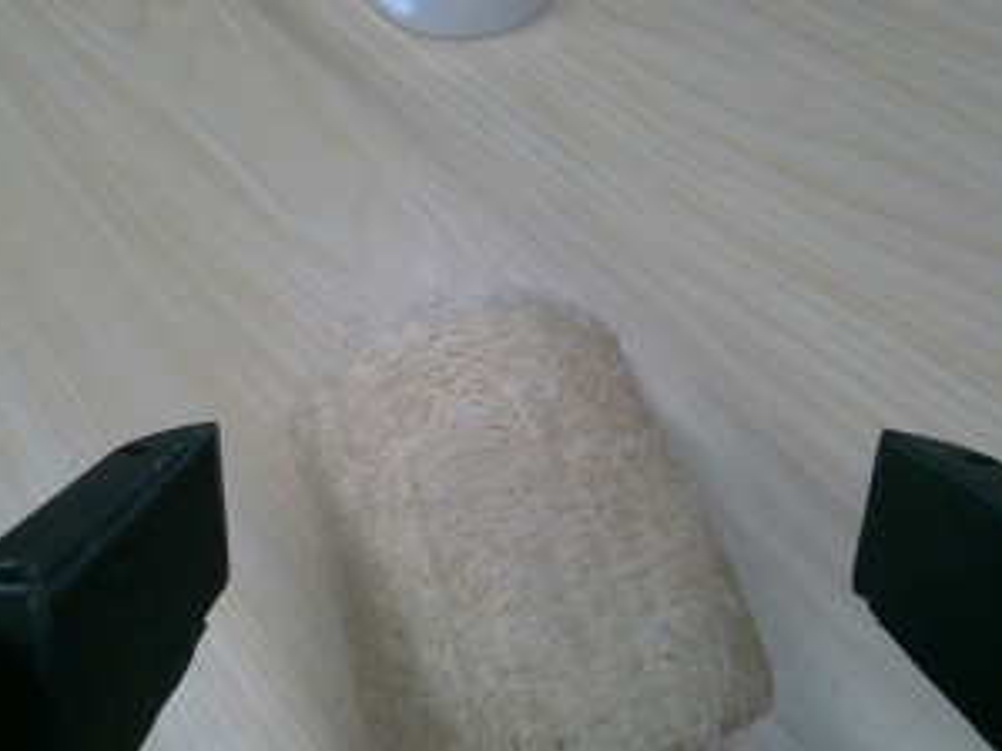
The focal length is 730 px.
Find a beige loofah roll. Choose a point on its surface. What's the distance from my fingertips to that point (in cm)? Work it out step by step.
Where the fingertips would meet: at (525, 458), depth ~ 11.2 cm
Beige loofah roll: at (561, 655), depth ~ 8.9 cm
Ahead = object depth - fingertip depth = 8.9 - 11.2 = -2.3 cm
Right of the fingertips ~ 0.3 cm
Down from the fingertips ~ 2.2 cm
Distance = sqrt(ahead**2 + right**2 + down**2) = sqrt((-2.3)**2 + 0.3**2 + 2.2**2) = 3.2 cm
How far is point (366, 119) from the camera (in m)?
0.230
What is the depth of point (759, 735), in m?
0.137
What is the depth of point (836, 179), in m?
0.209
